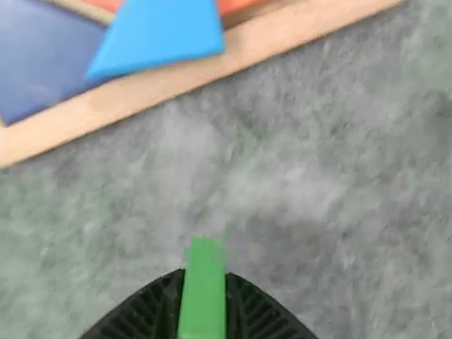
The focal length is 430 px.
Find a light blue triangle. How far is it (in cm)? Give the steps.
Pixel: (161, 33)
Opposite edges: (104, 37), (218, 12)
Apparent size = √((218 - 104)² + (37 - 12)²) = 117 px
Actual size ≈ 2.7 cm
Distance = focal length × actual size / apparent size = 430 × 2.7 / 117 = 9.9 cm
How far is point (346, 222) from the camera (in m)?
0.142
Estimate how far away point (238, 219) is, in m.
0.140
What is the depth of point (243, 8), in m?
0.105
